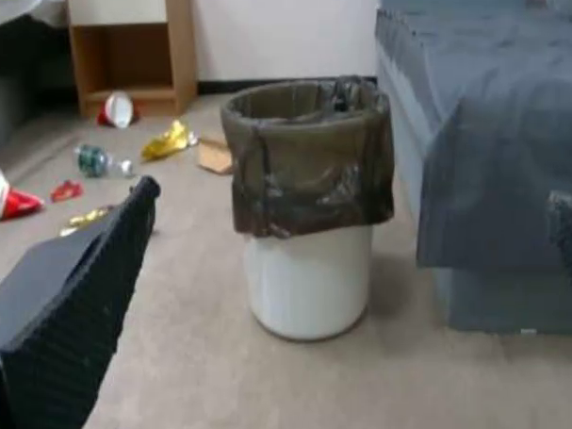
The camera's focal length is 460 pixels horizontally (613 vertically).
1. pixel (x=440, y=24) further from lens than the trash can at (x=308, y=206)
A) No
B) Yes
B
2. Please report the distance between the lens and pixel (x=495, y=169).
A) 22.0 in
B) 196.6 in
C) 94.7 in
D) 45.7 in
A
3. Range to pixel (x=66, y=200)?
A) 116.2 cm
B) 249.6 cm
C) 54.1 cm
A
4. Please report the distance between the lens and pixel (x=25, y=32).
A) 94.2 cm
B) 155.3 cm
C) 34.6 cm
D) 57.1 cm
B
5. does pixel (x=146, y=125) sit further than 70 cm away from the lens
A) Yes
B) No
A
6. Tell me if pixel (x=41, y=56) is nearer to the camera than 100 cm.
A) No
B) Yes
A
